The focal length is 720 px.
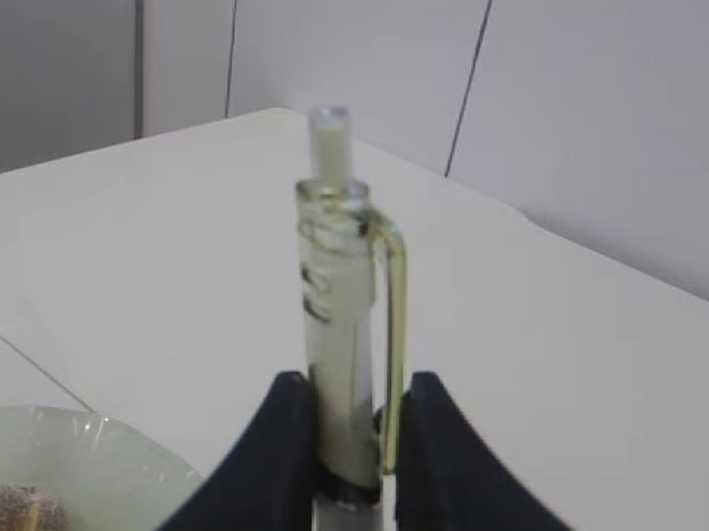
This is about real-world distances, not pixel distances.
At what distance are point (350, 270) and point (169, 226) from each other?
26.33 inches

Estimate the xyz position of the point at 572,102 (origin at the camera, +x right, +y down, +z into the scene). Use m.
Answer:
(0.251, -0.188, 0.831)

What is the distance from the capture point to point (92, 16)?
1168 mm

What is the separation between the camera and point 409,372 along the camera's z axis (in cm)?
60.5

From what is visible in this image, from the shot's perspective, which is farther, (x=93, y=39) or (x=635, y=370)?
(x=93, y=39)

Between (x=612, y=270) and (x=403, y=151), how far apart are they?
1.077 feet

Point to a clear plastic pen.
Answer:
[338, 360]

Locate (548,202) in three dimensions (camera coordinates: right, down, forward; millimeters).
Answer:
(240, -78, 894)

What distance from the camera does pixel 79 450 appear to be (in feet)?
1.394

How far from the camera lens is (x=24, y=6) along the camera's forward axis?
1083mm

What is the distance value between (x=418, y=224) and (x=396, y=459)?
73.9 centimetres

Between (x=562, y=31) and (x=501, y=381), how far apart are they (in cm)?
42.4

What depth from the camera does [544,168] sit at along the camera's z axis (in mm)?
882

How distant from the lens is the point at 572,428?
580 millimetres

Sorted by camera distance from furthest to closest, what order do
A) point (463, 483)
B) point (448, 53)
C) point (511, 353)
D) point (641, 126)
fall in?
point (448, 53)
point (641, 126)
point (511, 353)
point (463, 483)

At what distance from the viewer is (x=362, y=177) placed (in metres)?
0.935

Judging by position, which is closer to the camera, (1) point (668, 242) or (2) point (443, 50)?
(1) point (668, 242)

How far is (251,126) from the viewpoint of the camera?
1022 mm
